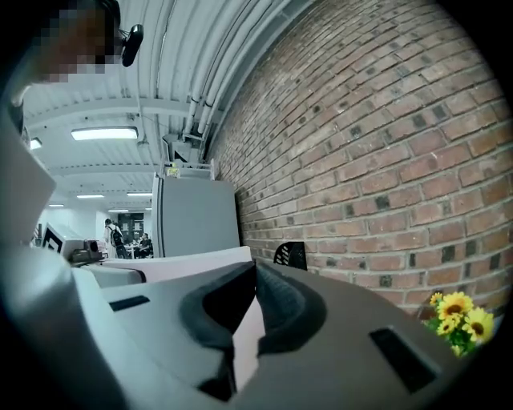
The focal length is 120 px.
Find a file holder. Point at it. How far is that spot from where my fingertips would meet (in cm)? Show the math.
Where the fingertips would meet: at (248, 260), depth ≈ 10.7 cm
File holder: at (290, 255), depth ≈ 42.3 cm
Ahead = object depth − fingertip depth = 42.3 − 10.7 = 31.6 cm
Right of the fingertips ≈ 13.7 cm
Down from the fingertips ≈ 14.3 cm
Distance = √(ahead² + right² + down²) = √(31.6² + 13.7² + 14.3²) = 37.3 cm
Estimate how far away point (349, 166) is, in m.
0.321
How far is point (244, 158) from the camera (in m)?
0.888
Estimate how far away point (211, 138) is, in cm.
189.1
